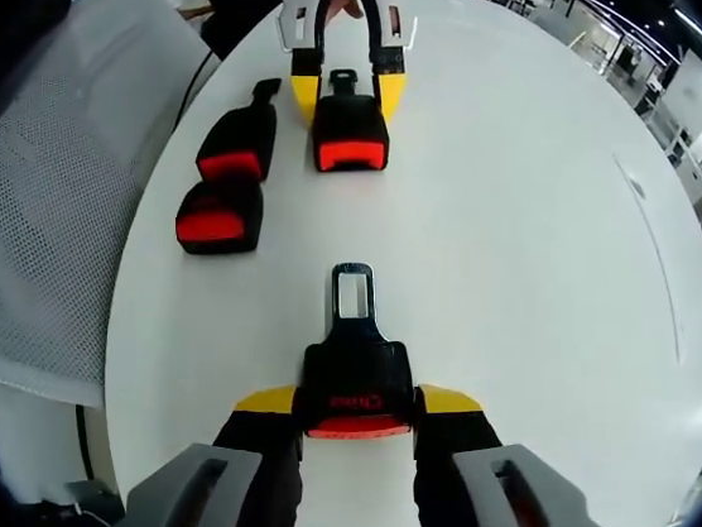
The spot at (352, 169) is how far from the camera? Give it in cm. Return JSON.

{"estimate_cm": 18.0}

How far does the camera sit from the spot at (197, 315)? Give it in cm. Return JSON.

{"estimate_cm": 13.8}

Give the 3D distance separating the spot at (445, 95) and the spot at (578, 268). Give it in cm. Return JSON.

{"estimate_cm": 22.2}

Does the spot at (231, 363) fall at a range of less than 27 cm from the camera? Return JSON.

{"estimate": true}

